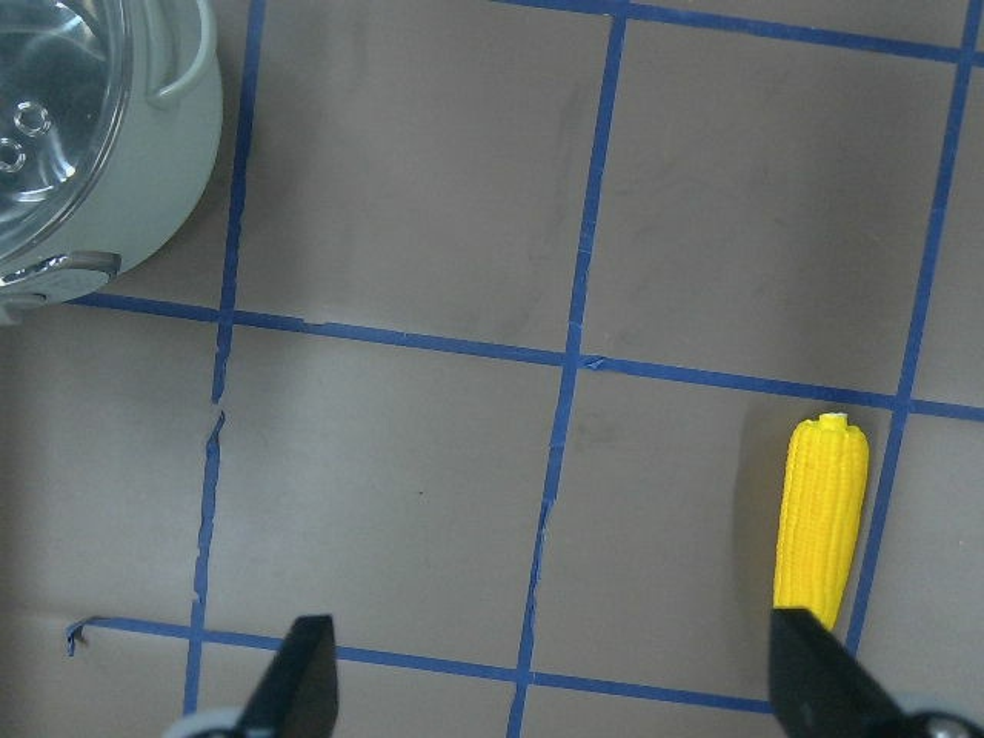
- tool-frame up/down offset to the lid at 63,49: 21.5 centimeters up.
- hand lateral shift for the corn at 827,449: 20.1 centimeters right.
- left or right from the jaws to the lid at 63,49: Left.
- remaining fingertip advance to the lid at 63,49: 26.6 centimeters.
